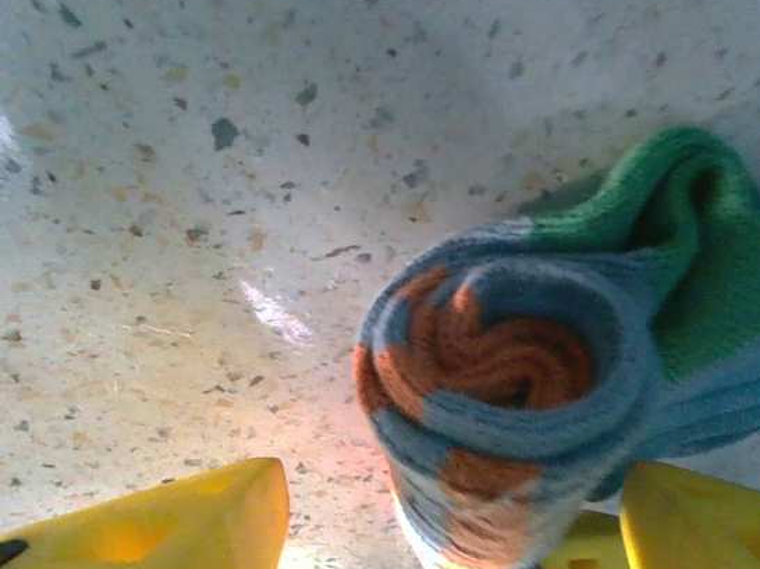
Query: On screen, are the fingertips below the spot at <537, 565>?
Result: No.
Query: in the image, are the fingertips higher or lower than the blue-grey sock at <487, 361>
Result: In the image, the fingertips appear lower than the blue-grey sock at <487, 361>.
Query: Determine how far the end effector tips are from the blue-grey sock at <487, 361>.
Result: The fingertips are 2.8 centimeters from the blue-grey sock at <487, 361>.
